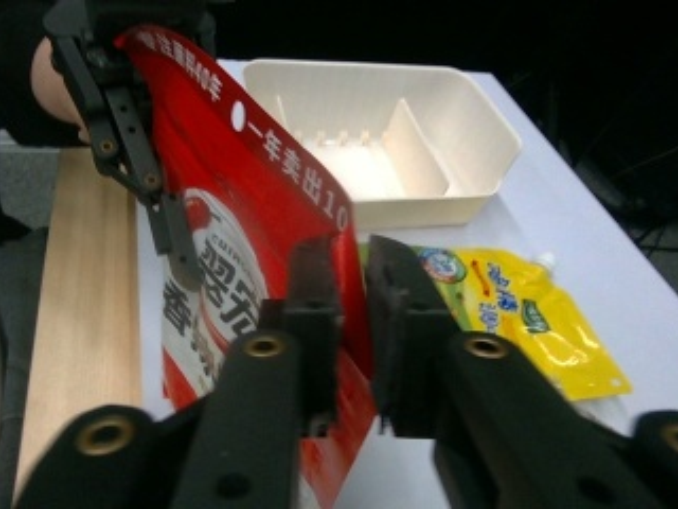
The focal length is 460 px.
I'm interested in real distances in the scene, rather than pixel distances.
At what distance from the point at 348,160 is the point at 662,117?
1.22 m

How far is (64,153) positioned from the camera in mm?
434

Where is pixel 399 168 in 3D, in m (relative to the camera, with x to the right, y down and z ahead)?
(0.062, -0.089, 0.486)

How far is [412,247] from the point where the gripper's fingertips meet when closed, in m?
0.30

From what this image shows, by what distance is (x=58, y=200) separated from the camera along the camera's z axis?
397 mm

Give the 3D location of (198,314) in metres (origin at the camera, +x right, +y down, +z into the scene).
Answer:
(-0.059, 0.025, 0.188)

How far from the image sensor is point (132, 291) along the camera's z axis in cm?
35.8

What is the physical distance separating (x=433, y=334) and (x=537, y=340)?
0.35 m

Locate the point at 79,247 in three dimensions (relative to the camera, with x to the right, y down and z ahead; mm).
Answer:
(-220, -6, 373)

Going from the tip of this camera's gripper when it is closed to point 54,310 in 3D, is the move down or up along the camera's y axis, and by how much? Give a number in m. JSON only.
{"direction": "down", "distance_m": 0.037}

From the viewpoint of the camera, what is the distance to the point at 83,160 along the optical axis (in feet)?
1.43

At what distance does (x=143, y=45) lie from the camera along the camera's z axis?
7.33 inches

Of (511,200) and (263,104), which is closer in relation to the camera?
(263,104)

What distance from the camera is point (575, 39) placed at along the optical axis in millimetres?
1422

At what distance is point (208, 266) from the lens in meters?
0.18

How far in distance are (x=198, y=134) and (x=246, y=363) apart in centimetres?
13.0

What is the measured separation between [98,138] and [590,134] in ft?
5.00

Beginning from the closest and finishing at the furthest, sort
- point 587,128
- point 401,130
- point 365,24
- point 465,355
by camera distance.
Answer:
point 465,355
point 401,130
point 365,24
point 587,128

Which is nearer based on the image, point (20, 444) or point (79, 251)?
point (20, 444)

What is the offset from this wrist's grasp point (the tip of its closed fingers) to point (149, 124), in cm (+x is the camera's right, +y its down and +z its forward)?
(-8.4, -6.4, 8.5)

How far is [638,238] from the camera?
158.5cm

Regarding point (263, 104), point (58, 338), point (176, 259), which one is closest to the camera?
point (176, 259)

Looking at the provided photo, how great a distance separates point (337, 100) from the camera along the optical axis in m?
0.46

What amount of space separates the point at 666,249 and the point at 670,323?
1.36 metres

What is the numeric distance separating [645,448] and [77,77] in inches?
8.44

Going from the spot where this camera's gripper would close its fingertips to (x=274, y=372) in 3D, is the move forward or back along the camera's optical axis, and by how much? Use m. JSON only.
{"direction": "back", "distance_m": 0.052}

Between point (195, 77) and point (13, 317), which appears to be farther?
point (13, 317)
